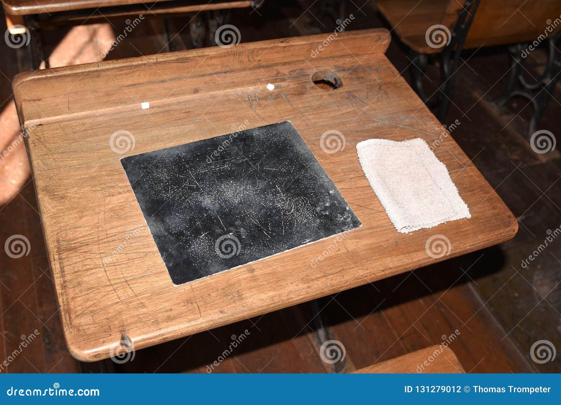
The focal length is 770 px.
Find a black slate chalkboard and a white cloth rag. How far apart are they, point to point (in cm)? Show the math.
Black slate chalkboard: pixel (235, 200), depth ≈ 102.6 cm
White cloth rag: pixel (411, 183), depth ≈ 107.9 cm
Offset in the image plane ≈ 24.3 cm
Depth offset = 107.9 - 102.6 = 5.3 cm
Straight-line distance = √(offset in the image plane² + depth offset²) = √(24.3² + 5.3²) = 24.9 cm
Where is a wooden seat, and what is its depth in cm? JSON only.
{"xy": [418, 363], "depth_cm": 109.6}
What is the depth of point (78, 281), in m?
0.94
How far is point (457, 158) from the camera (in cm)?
113.0
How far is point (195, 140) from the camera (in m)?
1.09
